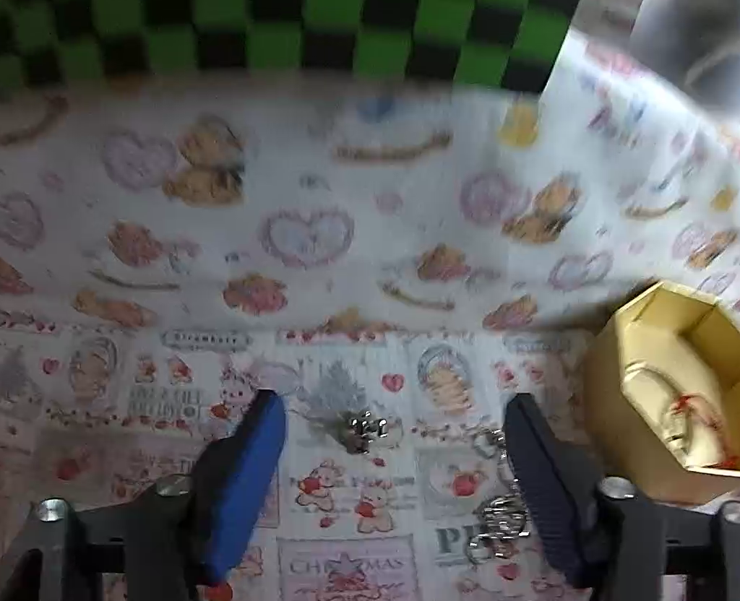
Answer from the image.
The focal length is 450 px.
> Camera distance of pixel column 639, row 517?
about 0.062 meters
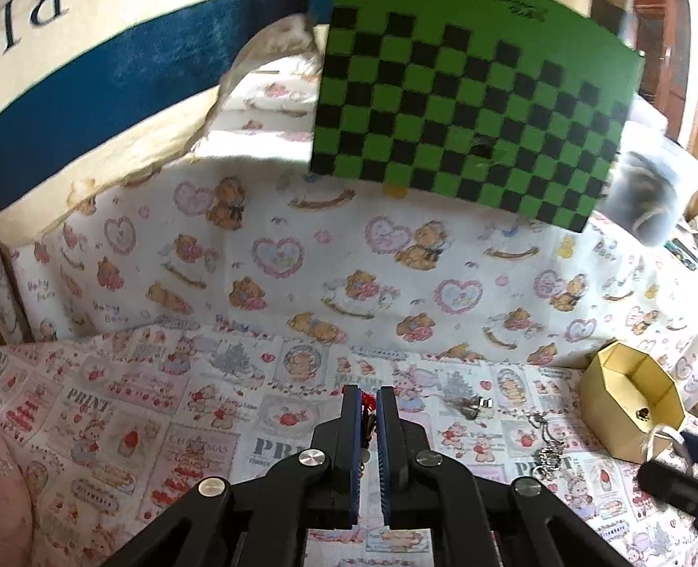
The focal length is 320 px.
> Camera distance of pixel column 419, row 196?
about 0.187 meters
